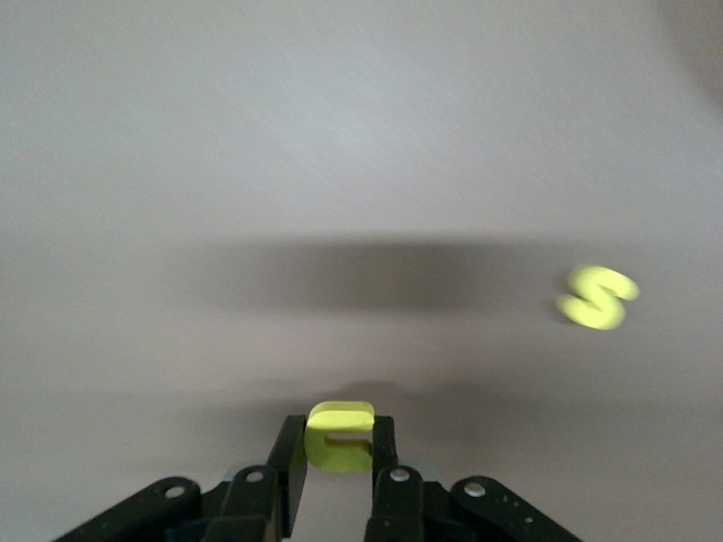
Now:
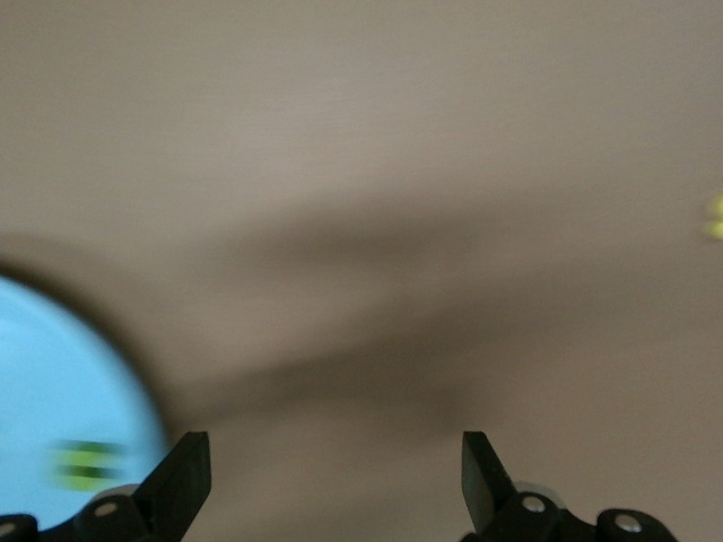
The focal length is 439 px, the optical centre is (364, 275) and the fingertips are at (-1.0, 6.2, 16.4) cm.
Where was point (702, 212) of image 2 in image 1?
[561, 281]
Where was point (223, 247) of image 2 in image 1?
out of view
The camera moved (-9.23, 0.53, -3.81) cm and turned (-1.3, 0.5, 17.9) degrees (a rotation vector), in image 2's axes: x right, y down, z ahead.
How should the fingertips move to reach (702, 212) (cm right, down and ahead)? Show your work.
Match in image 1: (561, 281)
Lens distortion: small
Corrected for the turn = (561, 281) rotated by (1.3, -0.5, -17.9) degrees = (548, 211)
Disparity in x = 548 - 702 = -154 px
Pixels from centre = 548 - 364 = 184 px
Depth = (focal length × move right - pixels from centre × move ahead) / disparity = (439 × (-9.23) - 184 × (-3.81)) / (-154) = (-4051.97 - (-701.04)) / (-154) = -3350.93 / (-154) = 21.8 cm
Right of the camera ≈ 17.0 cm
Down from the camera ≈ -3.2 cm
From the fingertips = (right, down, depth) - fingertips = (17.0, -3.2, 21.8) - (-1.0, 6.2, 16.4) = (18.0, -9.4, 5.4) cm
Between the fingers? no
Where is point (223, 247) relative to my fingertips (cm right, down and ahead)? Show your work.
Match in image 1: out of view, so can't triangulate
Depth ≈ 20.8 cm
Right of the camera = (x - centre x) × depth / focal length = (223 - 364) × 20.8 / 439 = -6.7 cm
Down from the camera = (y - centre y) × depth / focal length = (247 - 275) × 20.8 / 439 = -1.3 cm
From the fingertips = (right, down, depth) - fingertips = (-6.7, -1.3, 20.8) - (-1.0, 6.2, 16.4) = (-5.7, -7.5, 4.4) cm
Between the fingers? no
